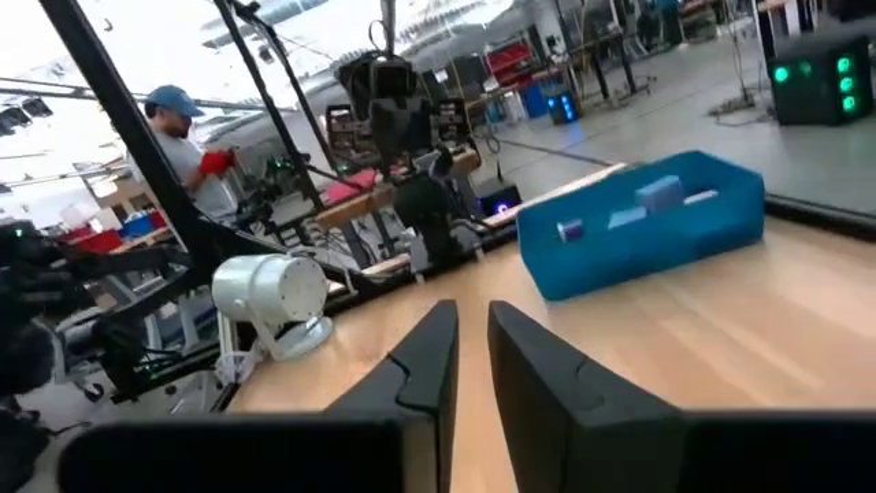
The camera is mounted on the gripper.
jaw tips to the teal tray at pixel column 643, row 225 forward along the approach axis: 0.338 meters
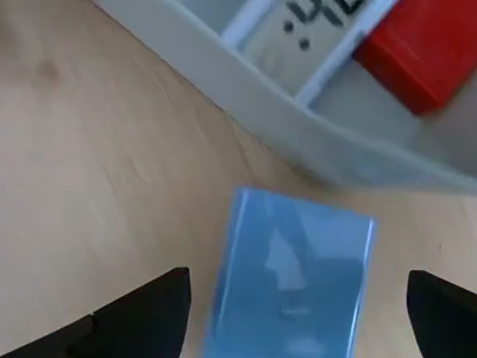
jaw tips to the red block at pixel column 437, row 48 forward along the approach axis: 0.048 meters
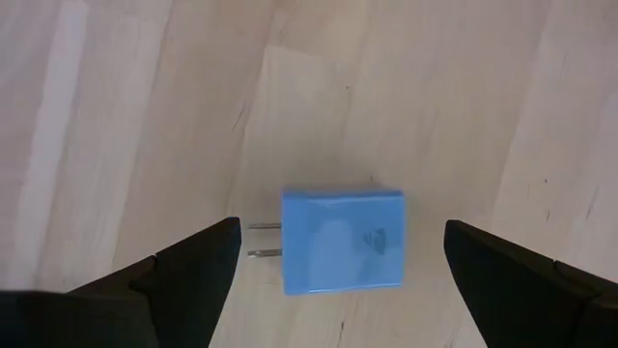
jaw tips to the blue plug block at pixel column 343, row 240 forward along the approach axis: 0.024 meters
